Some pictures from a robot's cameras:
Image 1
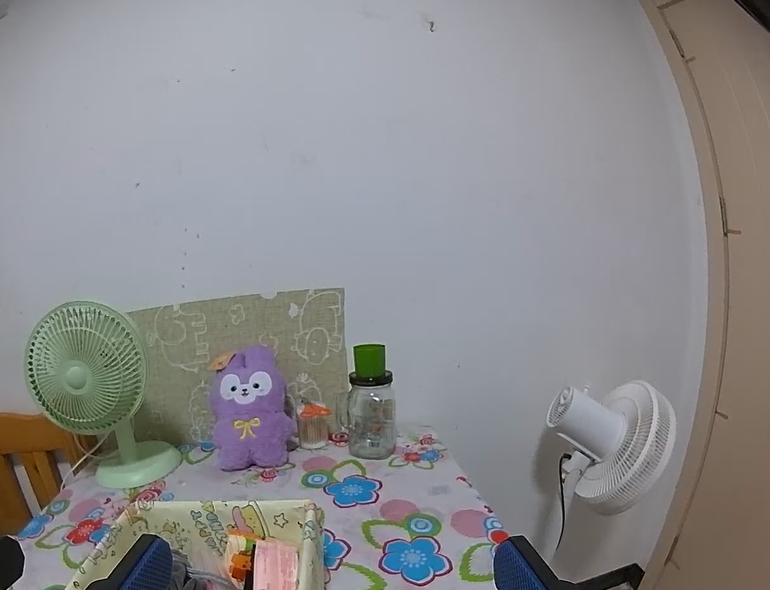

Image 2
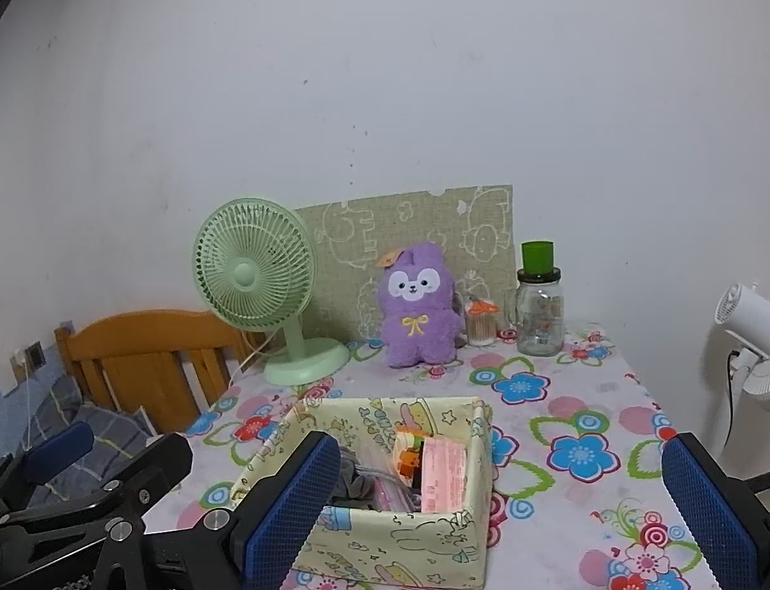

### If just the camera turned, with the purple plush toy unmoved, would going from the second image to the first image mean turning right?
yes

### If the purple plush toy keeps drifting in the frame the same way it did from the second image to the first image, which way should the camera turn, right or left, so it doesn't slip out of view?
left

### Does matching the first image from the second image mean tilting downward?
no

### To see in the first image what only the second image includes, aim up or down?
down

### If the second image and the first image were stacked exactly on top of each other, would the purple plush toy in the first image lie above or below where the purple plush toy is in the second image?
below

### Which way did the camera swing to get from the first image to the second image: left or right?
left

